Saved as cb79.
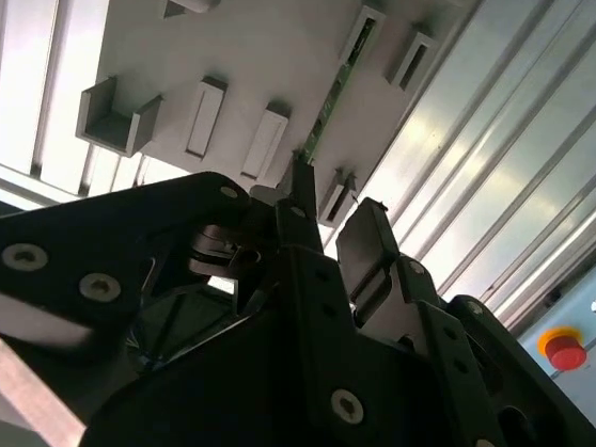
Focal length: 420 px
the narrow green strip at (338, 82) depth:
11 in
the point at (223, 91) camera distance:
11 in
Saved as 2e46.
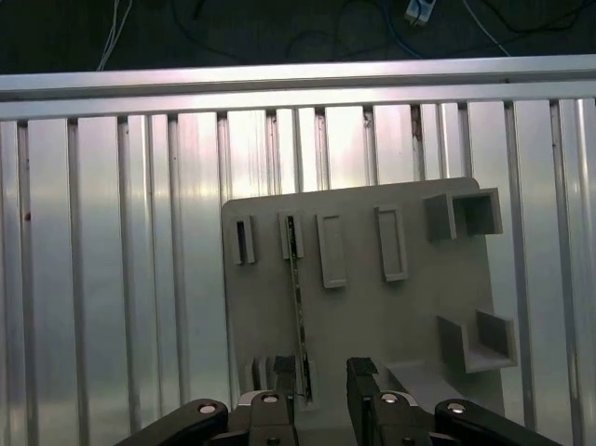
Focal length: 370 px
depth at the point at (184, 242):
12 in
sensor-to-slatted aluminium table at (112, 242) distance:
12 in
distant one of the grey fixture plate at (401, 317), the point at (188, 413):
the grey fixture plate at (401, 317)
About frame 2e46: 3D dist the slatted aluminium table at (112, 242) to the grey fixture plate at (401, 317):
9 in
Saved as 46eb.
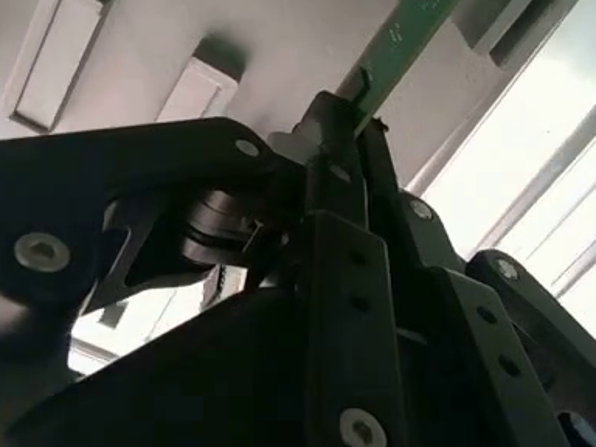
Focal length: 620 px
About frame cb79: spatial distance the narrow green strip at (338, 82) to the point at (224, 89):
3 in
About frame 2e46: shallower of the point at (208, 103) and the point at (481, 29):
the point at (208, 103)
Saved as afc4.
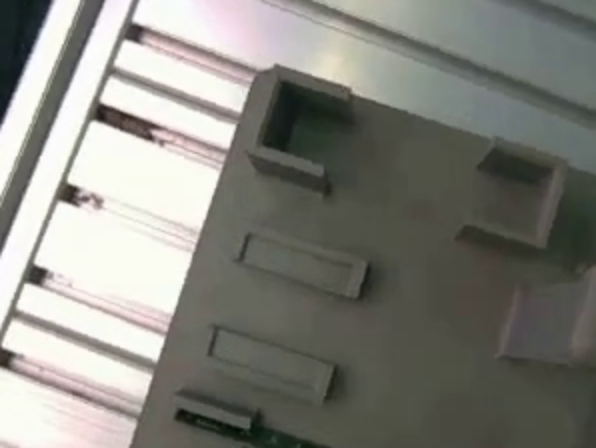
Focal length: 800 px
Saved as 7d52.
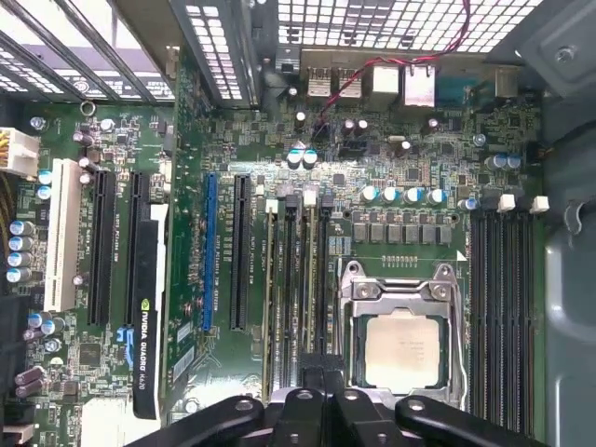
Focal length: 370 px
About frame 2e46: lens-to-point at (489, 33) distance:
46 in
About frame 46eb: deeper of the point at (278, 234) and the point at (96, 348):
the point at (96, 348)
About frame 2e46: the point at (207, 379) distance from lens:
11 in
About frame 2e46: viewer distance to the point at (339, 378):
11 in
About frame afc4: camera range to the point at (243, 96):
15 in
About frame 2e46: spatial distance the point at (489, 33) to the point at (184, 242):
51 in
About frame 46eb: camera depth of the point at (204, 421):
3 in
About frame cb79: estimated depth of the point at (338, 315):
3 in
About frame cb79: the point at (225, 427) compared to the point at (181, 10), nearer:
the point at (225, 427)
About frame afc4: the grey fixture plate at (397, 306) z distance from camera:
14 in
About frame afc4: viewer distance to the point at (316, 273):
14 in
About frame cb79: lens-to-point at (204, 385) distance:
3 in
